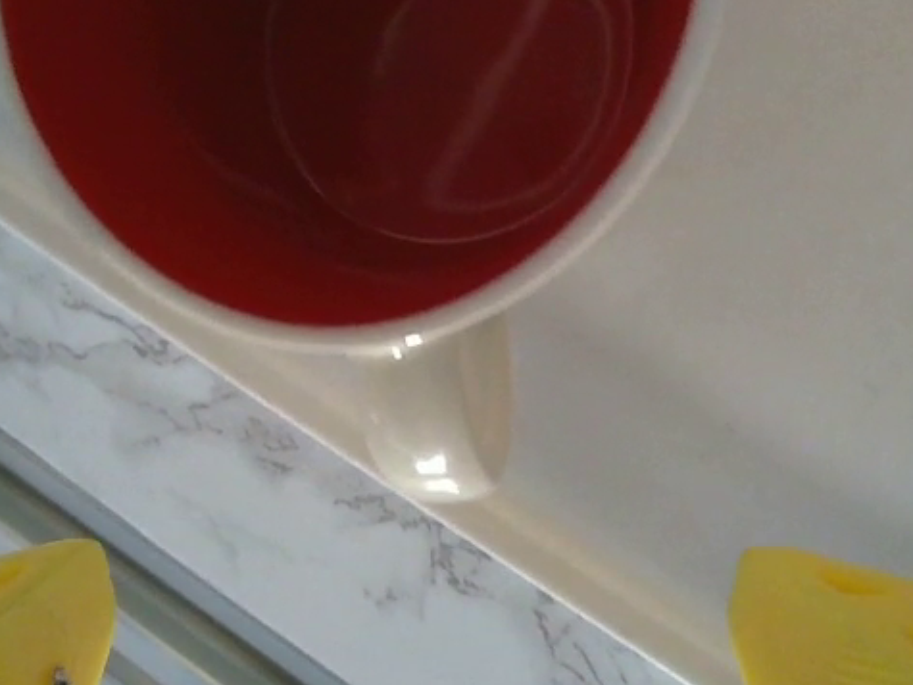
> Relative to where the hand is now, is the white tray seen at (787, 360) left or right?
right
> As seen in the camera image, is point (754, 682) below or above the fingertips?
below
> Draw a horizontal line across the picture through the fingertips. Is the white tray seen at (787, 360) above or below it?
above
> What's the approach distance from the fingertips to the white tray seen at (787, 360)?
6.1 centimeters
